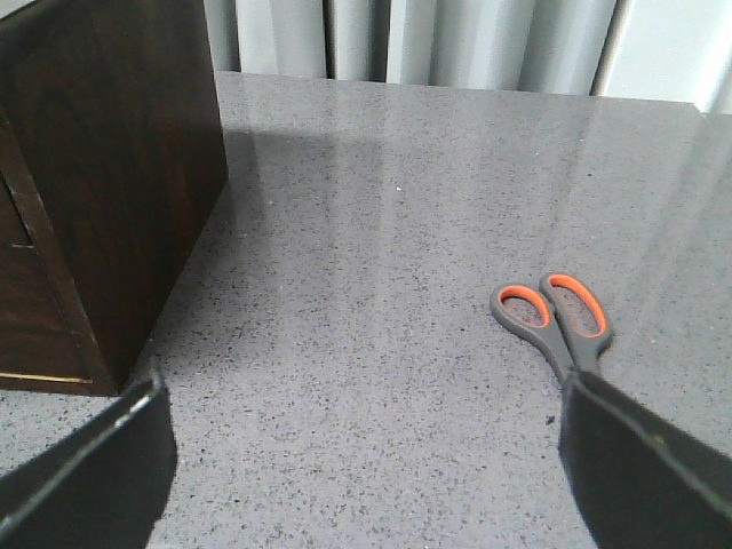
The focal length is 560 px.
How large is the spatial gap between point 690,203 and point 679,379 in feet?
0.735

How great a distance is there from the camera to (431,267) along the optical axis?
17.14 inches

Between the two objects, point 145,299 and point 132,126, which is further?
point 145,299

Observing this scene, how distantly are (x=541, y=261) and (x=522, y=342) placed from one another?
93 millimetres

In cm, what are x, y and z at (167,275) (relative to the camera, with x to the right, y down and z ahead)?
(-14.1, 0.9, 39.2)

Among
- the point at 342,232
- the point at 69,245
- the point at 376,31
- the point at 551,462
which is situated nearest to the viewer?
the point at 69,245

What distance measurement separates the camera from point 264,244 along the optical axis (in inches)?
17.66

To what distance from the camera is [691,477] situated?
0.240 ft

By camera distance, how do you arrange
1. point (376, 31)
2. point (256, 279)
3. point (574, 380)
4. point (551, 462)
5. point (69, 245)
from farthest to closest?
point (376, 31) → point (256, 279) → point (551, 462) → point (69, 245) → point (574, 380)

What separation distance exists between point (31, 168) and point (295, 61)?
506 millimetres

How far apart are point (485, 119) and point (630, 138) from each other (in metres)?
0.155

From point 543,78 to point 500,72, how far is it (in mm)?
58

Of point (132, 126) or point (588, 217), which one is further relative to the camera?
point (588, 217)

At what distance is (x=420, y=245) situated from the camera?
45.6 centimetres

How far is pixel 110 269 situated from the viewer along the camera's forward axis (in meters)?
0.309

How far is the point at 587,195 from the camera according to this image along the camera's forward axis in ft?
1.713

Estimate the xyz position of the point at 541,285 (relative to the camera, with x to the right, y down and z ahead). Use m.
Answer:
(0.126, 0.017, 0.413)

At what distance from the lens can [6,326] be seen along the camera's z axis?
0.298 metres

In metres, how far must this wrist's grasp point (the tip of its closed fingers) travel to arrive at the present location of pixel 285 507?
0.199

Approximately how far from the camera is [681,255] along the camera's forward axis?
457mm

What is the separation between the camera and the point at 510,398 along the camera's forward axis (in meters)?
0.343

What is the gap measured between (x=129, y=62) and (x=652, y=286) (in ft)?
1.269

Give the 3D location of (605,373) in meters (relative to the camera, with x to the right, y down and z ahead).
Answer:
(0.150, 0.071, 0.361)

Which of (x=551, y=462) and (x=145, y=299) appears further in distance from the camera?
(x=145, y=299)

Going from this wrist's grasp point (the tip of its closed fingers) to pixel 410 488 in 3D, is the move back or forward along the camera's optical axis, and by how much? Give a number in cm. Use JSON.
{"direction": "forward", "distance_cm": 17.9}

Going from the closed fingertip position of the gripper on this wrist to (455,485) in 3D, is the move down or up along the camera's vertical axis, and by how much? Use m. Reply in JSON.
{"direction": "down", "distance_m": 0.087}

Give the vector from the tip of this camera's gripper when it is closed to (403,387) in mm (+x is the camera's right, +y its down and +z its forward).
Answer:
(20, 45, 229)
